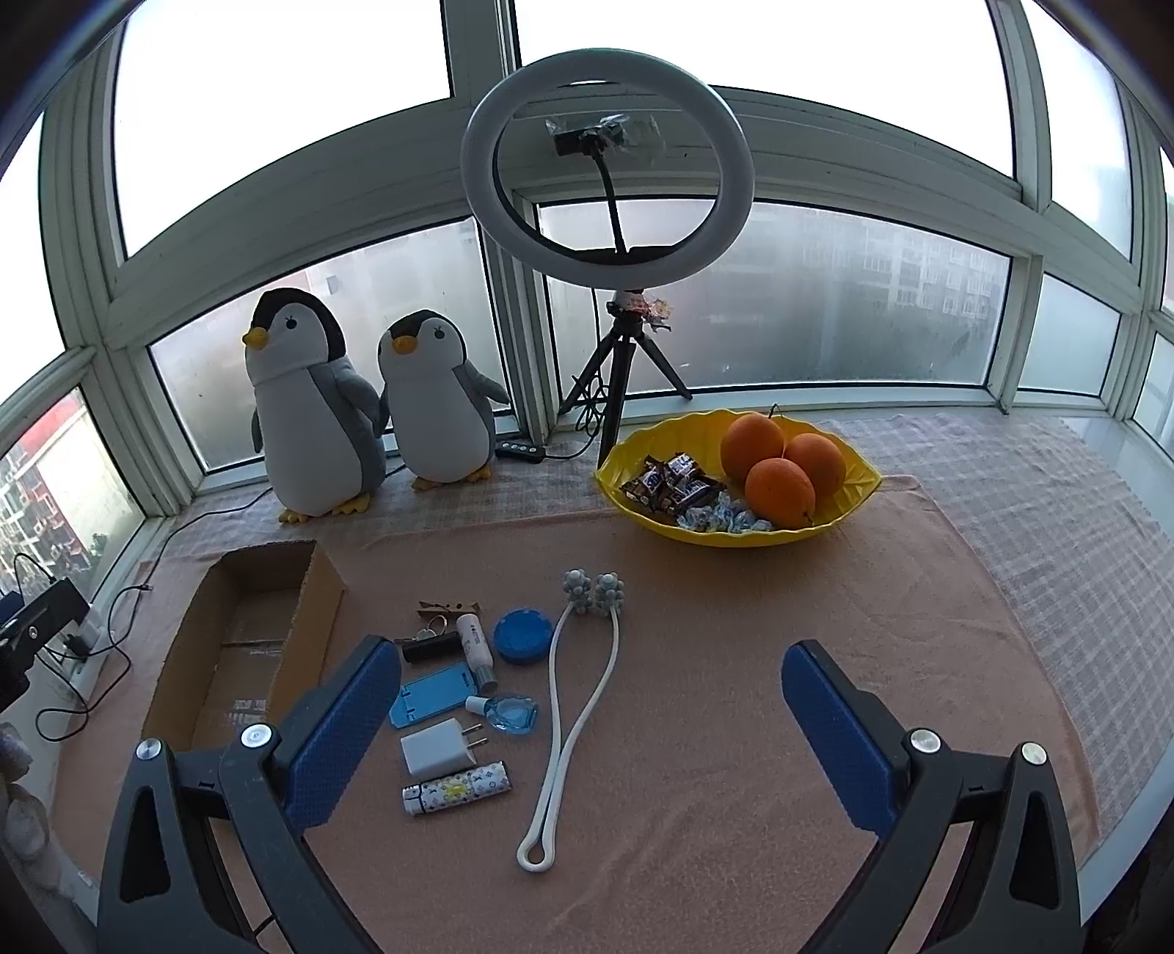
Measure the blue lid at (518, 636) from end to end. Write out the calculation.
Actual size ≈ 5.0 cm
Opposite edges: (492, 636), (552, 636)
Size in the image = 552 − 492 = 60 px
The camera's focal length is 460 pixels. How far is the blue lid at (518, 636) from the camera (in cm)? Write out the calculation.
Depth = focal length × actual size / size in the image = 460 × 5.0 / 60 = 38.3 cm
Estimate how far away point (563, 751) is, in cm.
28.8
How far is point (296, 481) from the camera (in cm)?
49.7
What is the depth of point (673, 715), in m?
0.307
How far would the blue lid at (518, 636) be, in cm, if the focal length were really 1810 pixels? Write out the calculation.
Depth = focal length × actual size / size in the image = 1810 × 5.0 / 60 = 150.8 cm
